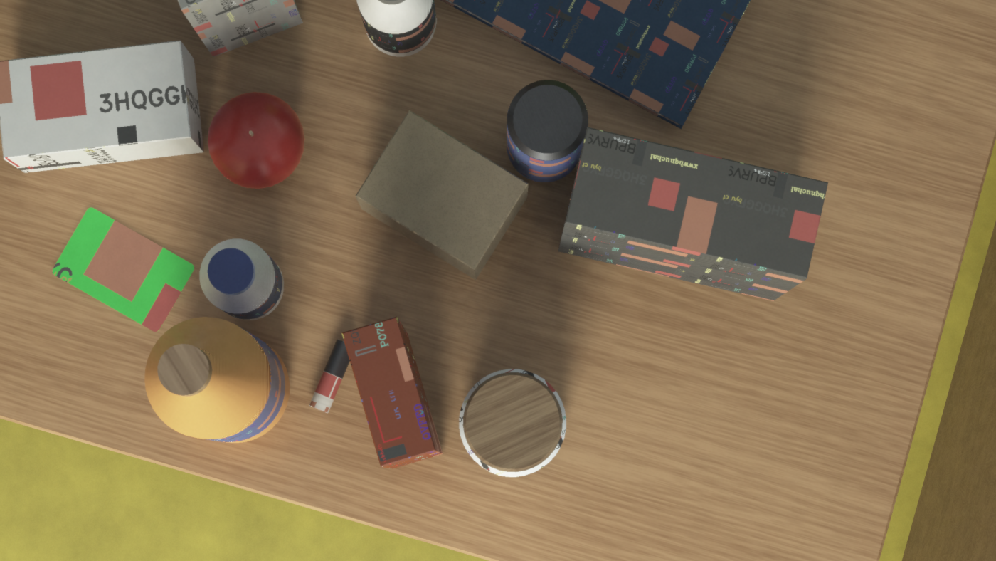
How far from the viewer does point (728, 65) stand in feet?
6.08

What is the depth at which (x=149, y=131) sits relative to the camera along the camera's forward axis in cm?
177.1

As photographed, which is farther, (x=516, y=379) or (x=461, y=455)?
(x=461, y=455)

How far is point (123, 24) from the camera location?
185.7 cm

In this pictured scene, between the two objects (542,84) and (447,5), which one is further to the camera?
(447,5)

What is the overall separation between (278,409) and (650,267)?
0.887ft

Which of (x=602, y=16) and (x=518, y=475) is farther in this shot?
(x=602, y=16)

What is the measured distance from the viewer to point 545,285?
184.3 cm

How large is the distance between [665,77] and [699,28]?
0.138 ft

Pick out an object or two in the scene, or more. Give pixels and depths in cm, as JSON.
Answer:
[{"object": "card", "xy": [123, 269], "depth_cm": 184.3}, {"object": "box", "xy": [392, 393], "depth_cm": 164.8}]

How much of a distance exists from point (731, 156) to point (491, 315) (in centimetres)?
20.2

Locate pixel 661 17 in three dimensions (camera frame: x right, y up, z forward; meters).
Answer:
(0.114, 0.183, 1.839)

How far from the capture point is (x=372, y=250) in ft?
6.05

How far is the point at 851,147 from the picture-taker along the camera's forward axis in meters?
1.85

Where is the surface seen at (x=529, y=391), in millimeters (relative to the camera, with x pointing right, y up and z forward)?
(20, -72, 1709)

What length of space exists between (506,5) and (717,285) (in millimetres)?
244

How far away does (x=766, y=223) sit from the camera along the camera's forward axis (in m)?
1.64

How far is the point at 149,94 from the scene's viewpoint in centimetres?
177.2
